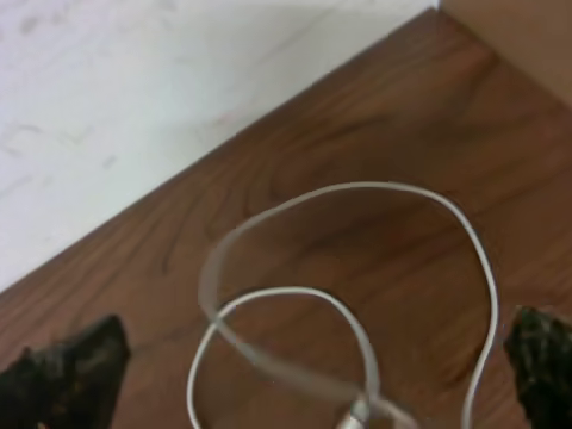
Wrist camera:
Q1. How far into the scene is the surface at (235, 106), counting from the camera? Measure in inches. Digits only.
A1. 11.0

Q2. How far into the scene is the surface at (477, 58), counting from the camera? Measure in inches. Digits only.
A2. 10.0

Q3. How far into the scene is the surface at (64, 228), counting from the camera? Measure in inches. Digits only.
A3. 11.0

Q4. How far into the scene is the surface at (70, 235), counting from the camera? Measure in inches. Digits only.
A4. 11.3

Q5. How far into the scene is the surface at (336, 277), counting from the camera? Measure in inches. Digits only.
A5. 8.9

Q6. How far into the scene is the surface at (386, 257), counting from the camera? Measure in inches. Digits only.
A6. 8.8

